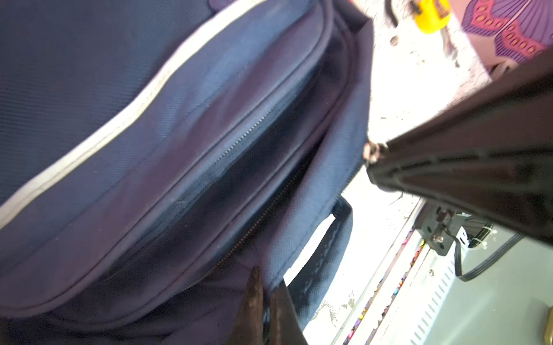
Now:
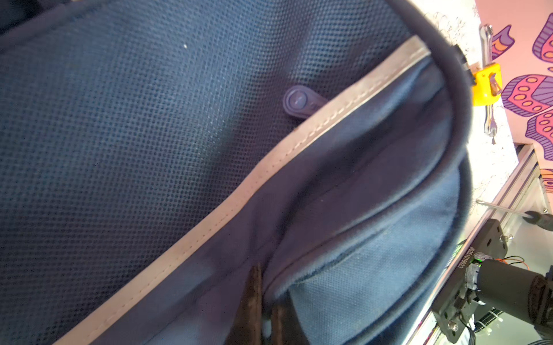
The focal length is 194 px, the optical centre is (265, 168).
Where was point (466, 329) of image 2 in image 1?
[455, 241]
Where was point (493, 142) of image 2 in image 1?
[457, 65]
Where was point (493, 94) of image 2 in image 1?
[441, 17]
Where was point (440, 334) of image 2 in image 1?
[429, 250]
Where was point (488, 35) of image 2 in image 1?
out of view
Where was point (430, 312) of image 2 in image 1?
[415, 231]
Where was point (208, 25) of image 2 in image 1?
out of view
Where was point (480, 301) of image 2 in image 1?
[464, 212]
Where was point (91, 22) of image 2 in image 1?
out of view
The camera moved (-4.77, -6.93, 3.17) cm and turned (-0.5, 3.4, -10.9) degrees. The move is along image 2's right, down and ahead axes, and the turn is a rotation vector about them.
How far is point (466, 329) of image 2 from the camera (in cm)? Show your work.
In image 1: (455, 241)
Lens distortion: small, but non-square pixels can throw off triangulation
Depth by eye ≈ 29.8 cm
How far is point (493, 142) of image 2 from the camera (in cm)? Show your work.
In image 1: (457, 65)
Lens distortion: small, but non-square pixels can throw off triangulation
Depth by eye ≈ 34.7 cm
